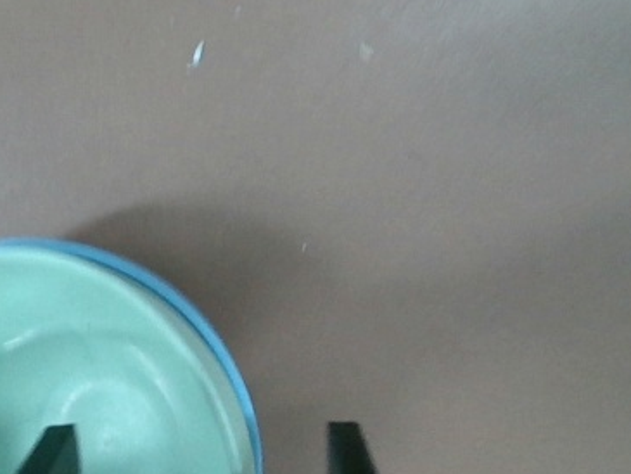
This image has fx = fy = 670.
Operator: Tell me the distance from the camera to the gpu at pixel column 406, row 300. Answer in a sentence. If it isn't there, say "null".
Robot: null
Operator: distance from camera to the spot at pixel column 555, row 234? Answer in a sentence.
Robot: The distance between the camera and the spot at pixel column 555, row 234 comes out to 24.3 cm.
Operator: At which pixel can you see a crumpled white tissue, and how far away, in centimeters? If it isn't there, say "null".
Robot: null
Operator: How far back from the lens is the spot at pixel column 510, row 469? Answer in a sentence.
Robot: As far as I can tell, the spot at pixel column 510, row 469 is 25.4 cm from the camera.
